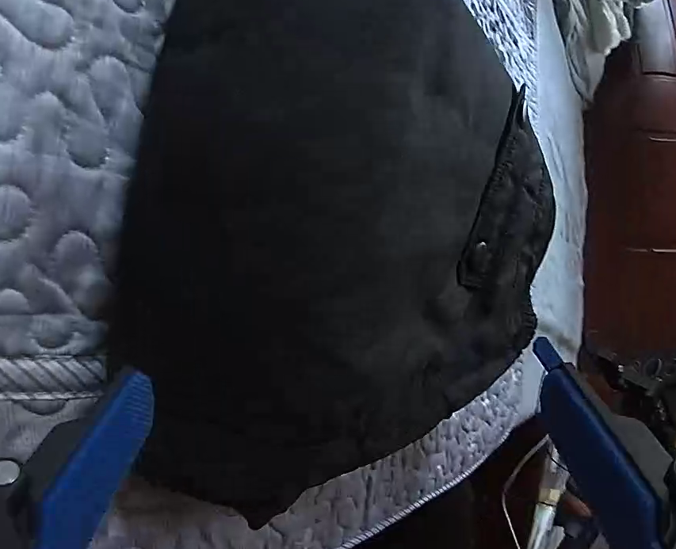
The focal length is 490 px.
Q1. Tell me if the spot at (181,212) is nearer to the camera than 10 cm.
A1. no

